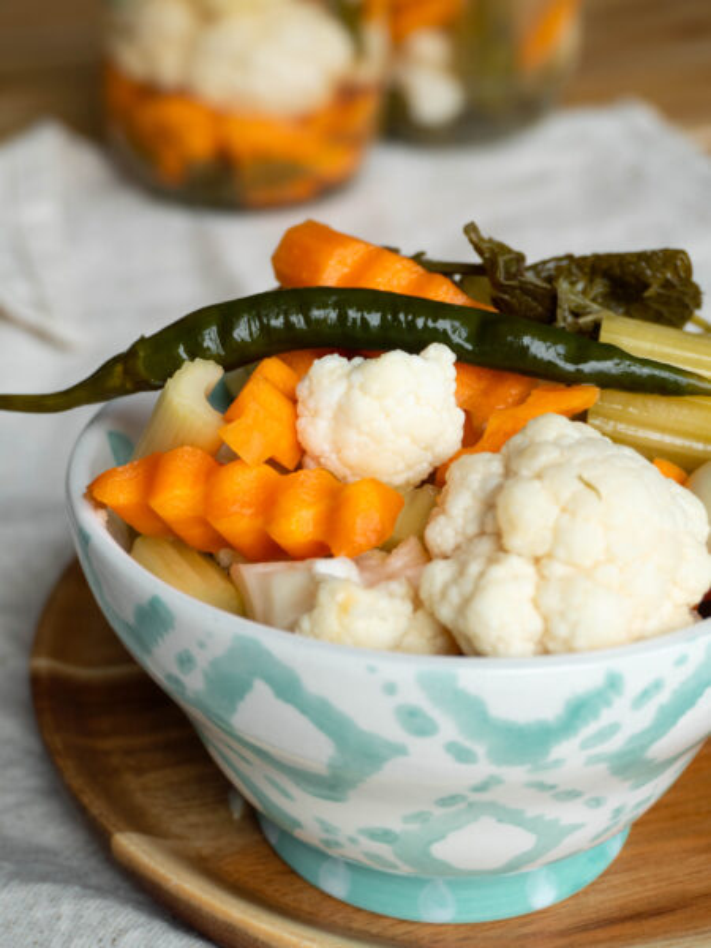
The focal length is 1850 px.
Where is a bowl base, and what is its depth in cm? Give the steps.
Location: (440, 888)
Edges: (272, 847), (594, 879)
Size in the image = √((594 - 272)² + (879 - 847)²) = 324 px
Actual size ≈ 6.3 cm
Depth = focal length × actual size / size in the image = 1850 × 6.3 / 324 = 36.0 cm
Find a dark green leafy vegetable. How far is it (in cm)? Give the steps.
Location: (588, 286)
Edges: (487, 277), (699, 296)
Size in the image = √((699 - 487)² + (296 - 277)²) = 213 px
Actual size ≈ 4.6 cm
Depth = focal length × actual size / size in the image = 1850 × 4.6 / 213 = 40.0 cm
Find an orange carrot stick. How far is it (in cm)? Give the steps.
Location: (354, 266)
Edges: (277, 247), (479, 304)
Size in the image = √((479 - 277)² + (304 - 247)²) = 210 px
Actual size ≈ 4.3 cm
Depth = focal length × actual size / size in the image = 1850 × 4.3 / 210 = 37.9 cm
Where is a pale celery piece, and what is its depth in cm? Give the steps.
Location: (188, 572)
Edges: (136, 541), (244, 609)
Size in the image = √((244 - 136)² + (609 - 541)²) = 128 px
Actual size ≈ 2.4 cm
Depth = focal length × actual size / size in the image = 1850 × 2.4 / 128 = 34.7 cm
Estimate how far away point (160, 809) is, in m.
0.39
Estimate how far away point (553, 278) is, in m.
0.39
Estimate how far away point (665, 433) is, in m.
0.37
